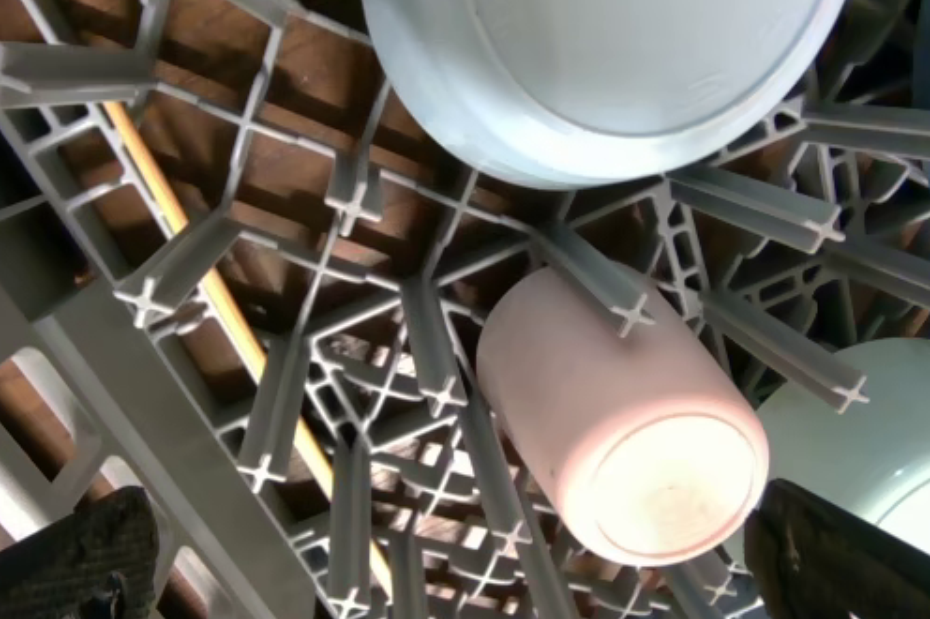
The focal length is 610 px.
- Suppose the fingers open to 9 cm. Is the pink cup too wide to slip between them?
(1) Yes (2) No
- 2
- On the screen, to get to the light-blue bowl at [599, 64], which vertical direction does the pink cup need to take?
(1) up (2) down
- 1
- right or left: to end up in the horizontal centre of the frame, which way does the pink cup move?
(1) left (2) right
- 1
